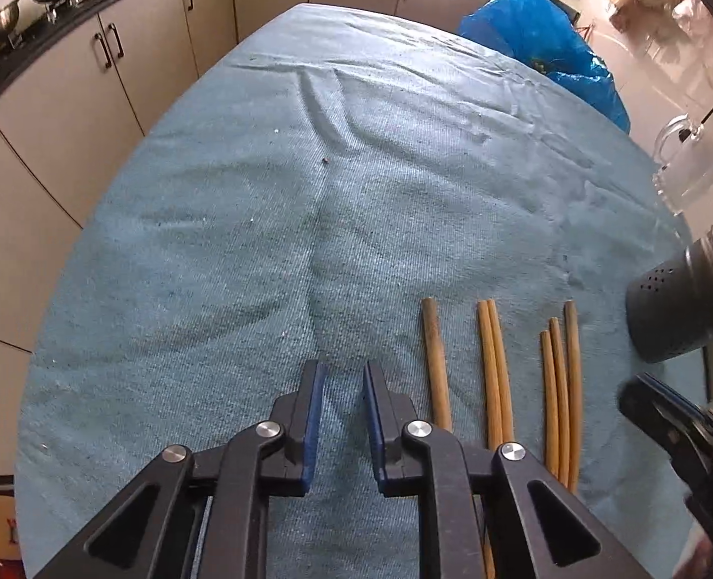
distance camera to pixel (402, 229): 16.3 centimeters
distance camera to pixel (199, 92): 18.5 centimeters
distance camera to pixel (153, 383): 11.2 centimeters
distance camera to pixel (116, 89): 54.1 centimeters
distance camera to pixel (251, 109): 18.2 centimeters
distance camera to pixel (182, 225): 14.2 centimeters
